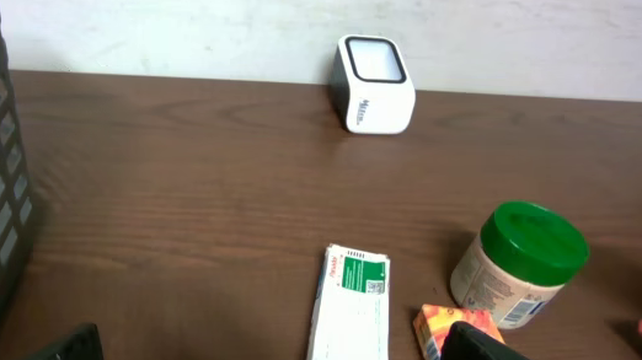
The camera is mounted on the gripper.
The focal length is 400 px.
How much more forward travel do the fingers need to be level with the small orange box at (437, 317)? Answer: 0.151 m
The barcode at (374, 286) — how far ahead of the fingertips along the approach axis? Answer: 0.179 m
How far do I need to slide sideways to line up with the small orange box at (437, 317)? Answer: right: 0.120 m
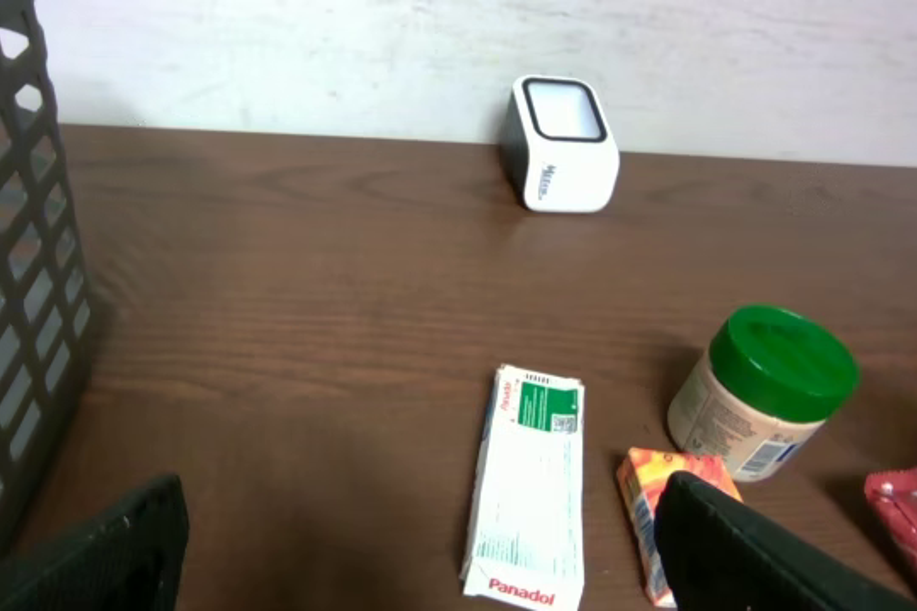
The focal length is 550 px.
How much more forward travel do the fingers need to be level with the barcode at (770, 448)? Answer: 0.156 m
The white Panadol box at (525, 540) — how far ahead of the fingertips along the approach axis? Answer: 0.111 m
How far do I need to slide sideways to line up with the small orange box at (649, 465)? Answer: right: 0.120 m
